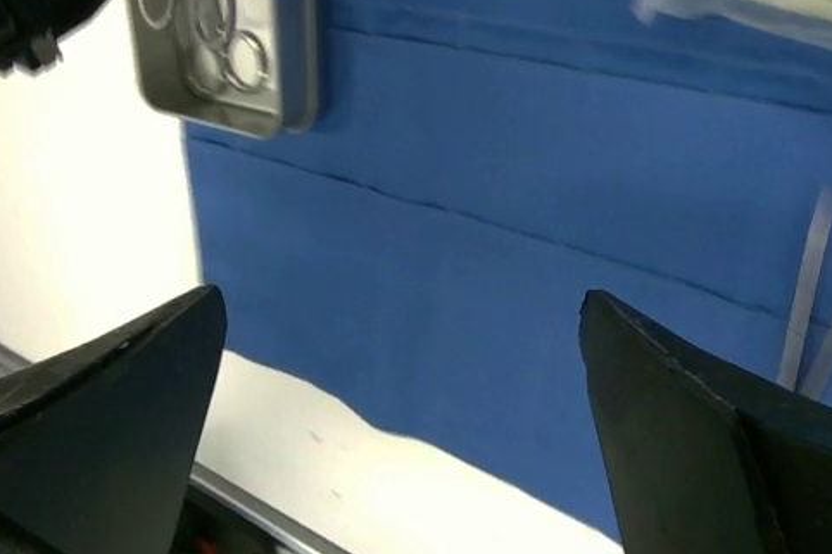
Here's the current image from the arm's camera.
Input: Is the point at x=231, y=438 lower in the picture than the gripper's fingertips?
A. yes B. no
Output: A. yes
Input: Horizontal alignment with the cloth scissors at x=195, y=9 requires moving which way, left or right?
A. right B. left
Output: B. left
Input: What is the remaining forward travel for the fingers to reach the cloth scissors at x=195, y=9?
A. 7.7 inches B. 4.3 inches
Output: A. 7.7 inches
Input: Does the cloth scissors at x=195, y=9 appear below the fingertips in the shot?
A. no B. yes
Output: A. no
